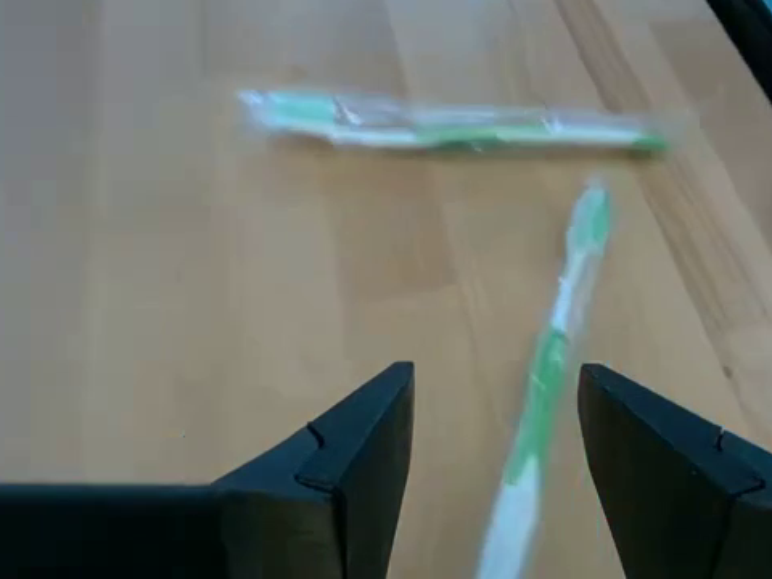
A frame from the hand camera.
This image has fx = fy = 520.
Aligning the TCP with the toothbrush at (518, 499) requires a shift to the right.
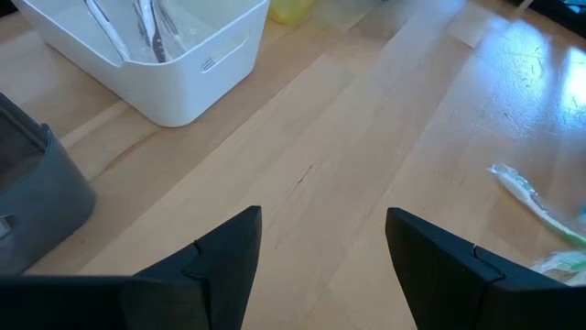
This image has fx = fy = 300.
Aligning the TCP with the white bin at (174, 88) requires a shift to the left.
